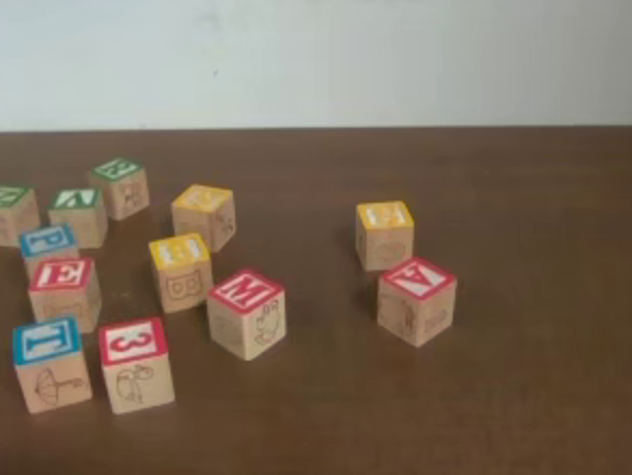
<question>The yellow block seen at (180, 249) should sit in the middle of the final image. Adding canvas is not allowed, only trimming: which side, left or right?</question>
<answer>Right</answer>
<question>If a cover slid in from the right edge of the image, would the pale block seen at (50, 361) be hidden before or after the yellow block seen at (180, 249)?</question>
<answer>After</answer>
